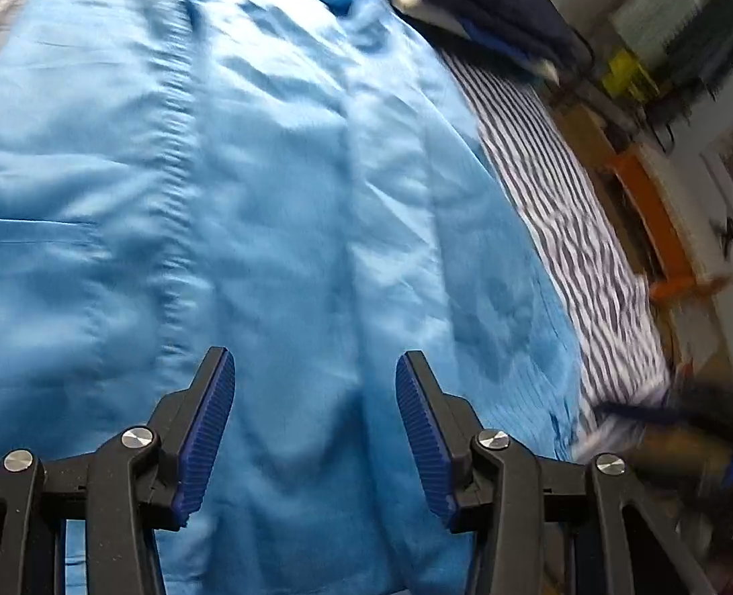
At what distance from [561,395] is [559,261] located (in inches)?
7.43

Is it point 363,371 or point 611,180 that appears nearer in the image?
point 363,371

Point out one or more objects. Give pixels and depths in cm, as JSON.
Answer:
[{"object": "large light-blue garment", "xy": [189, 180], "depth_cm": 22.0}, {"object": "orange stool", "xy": [654, 227], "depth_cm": 163.4}]

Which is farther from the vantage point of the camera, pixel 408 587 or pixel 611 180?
pixel 611 180

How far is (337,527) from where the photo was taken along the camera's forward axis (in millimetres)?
189

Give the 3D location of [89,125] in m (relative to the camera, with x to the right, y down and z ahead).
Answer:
(-0.164, -0.102, 0.195)

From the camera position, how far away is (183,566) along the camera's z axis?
14.0 cm

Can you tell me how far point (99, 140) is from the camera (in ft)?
0.643

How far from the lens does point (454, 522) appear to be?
0.236 ft

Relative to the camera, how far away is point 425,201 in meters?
0.296

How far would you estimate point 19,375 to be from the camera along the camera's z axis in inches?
5.36

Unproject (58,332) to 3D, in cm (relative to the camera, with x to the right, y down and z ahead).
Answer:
(-14.0, 2.0, 15.4)

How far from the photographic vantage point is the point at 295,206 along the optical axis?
252 mm

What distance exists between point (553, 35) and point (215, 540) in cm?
67.3

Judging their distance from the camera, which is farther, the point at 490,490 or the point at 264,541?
the point at 264,541

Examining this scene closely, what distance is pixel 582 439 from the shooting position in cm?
32.6

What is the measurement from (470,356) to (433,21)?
465 mm

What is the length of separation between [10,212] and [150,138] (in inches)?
3.87
